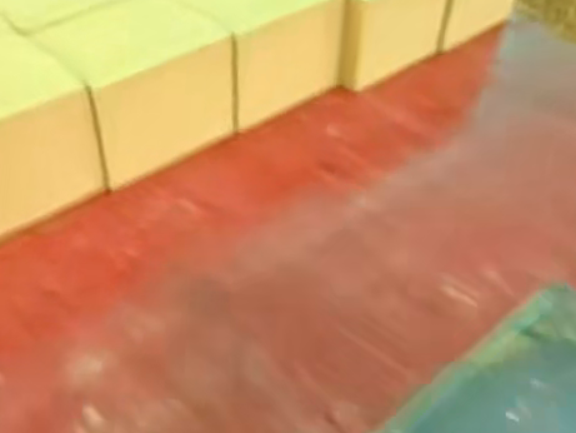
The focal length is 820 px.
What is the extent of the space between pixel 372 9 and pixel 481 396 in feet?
1.597

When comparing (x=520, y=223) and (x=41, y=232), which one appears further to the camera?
(x=520, y=223)

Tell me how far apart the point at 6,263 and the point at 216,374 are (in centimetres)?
20.0

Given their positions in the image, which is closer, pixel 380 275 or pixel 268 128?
pixel 380 275

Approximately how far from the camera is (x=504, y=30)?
3.604 ft

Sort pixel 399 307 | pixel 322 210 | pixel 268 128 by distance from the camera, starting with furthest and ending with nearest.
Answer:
pixel 268 128, pixel 322 210, pixel 399 307

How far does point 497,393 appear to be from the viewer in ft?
1.682

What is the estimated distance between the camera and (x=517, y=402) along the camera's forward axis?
510mm

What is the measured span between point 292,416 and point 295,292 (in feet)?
0.405

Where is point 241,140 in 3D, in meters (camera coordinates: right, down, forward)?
(-0.049, -0.078, 0.834)

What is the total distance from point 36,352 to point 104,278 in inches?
3.51

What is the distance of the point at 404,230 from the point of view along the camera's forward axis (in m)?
0.764

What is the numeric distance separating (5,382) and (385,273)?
0.327 metres

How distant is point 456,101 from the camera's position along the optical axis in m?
0.949

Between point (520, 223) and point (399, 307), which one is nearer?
point (399, 307)

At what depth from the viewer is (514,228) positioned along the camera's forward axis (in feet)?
2.578

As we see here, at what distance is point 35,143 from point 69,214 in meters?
0.089

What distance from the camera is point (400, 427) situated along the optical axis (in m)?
0.496

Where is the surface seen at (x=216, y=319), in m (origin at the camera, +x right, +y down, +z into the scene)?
(-0.059, 0.083, 0.666)

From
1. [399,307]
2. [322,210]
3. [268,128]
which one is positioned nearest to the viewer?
[399,307]

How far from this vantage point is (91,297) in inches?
25.83

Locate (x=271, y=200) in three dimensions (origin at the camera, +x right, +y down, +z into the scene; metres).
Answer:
(-0.017, -0.015, 0.779)

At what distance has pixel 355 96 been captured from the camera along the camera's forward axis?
915 millimetres
